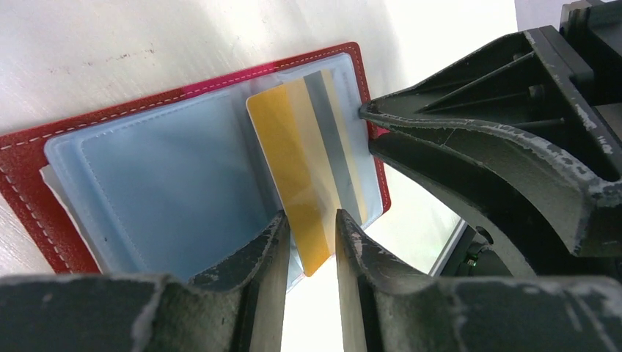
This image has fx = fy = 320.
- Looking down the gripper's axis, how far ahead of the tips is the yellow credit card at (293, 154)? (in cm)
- approx. 1.5 cm
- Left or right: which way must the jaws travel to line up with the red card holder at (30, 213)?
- left
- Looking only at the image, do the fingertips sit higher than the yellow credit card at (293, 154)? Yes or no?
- no
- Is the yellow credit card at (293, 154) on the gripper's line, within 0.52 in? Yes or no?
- no
